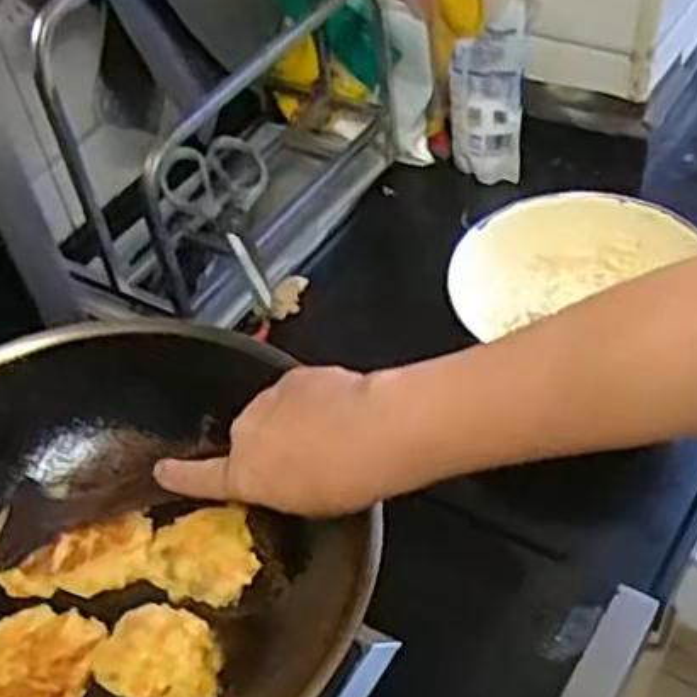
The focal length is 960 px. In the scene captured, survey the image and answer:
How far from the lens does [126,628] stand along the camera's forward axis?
0.561m

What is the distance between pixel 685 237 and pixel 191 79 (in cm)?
41.9

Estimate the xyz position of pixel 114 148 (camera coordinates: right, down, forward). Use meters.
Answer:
(-0.198, -0.165, 0.859)

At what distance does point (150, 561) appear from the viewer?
0.595 meters

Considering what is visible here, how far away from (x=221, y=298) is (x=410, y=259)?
9.75 inches

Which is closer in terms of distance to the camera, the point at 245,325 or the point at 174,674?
the point at 174,674

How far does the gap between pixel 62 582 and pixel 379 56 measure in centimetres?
56.6

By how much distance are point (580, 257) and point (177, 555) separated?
0.409 meters

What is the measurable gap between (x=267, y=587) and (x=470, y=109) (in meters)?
0.516

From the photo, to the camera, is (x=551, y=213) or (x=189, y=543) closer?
(x=189, y=543)

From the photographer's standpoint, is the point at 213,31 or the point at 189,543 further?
the point at 213,31

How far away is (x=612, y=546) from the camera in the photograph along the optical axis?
2.610 ft

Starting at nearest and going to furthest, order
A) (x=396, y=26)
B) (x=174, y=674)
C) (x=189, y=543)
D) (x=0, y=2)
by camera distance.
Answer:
(x=174, y=674), (x=189, y=543), (x=0, y=2), (x=396, y=26)

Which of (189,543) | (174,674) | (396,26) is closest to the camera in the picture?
(174,674)

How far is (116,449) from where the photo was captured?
2.104 ft

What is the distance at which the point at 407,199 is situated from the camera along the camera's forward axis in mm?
979

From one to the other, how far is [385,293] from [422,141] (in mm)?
151

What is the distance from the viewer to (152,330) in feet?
2.072

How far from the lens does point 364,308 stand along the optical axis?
1006 millimetres

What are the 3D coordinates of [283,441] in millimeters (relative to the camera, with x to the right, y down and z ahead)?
(-32, 46, 463)

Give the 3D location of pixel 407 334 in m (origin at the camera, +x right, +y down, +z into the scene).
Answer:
(0.062, -0.012, 1.019)

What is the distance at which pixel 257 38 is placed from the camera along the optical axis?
94.0 centimetres

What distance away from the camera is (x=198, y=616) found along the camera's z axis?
0.580 metres
